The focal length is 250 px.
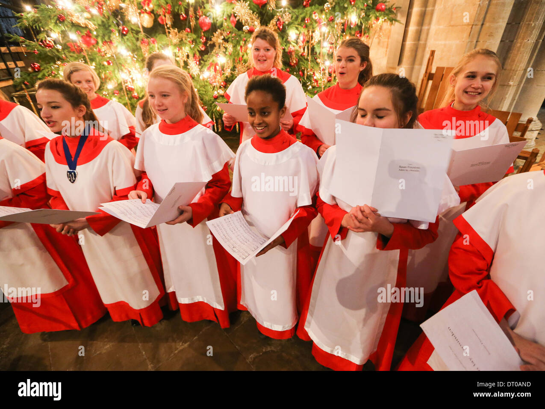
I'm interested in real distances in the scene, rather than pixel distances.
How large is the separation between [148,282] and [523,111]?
6.22 meters

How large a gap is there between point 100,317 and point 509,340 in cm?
300

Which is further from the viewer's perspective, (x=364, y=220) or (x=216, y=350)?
(x=216, y=350)

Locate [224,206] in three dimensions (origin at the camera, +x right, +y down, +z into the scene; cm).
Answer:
(-34, 1, 180)

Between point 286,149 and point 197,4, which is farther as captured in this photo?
point 197,4

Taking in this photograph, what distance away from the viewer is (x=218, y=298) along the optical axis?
2136 mm

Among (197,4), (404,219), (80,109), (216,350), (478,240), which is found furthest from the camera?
(197,4)

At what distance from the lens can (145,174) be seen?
6.43 feet

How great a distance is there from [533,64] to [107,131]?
6519mm

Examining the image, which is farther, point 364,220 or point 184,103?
point 184,103

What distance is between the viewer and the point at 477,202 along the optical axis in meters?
1.20

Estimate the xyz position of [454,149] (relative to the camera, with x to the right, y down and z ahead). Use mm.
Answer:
(1361, -411, 1861)

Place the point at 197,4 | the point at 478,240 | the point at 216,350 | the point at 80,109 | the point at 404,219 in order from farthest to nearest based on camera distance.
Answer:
the point at 197,4 → the point at 216,350 → the point at 80,109 → the point at 404,219 → the point at 478,240

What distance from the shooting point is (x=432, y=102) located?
14.0 ft

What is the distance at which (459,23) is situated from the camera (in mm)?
3863

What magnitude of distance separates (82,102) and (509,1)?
542 cm

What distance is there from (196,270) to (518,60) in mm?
5544

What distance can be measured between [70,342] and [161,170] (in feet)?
5.95

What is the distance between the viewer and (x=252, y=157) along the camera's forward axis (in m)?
1.63

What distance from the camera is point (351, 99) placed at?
2418 millimetres

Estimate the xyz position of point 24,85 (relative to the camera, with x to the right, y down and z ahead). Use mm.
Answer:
(-4526, -2168, 4591)

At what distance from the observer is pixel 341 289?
61.7 inches

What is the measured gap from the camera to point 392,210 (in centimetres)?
113
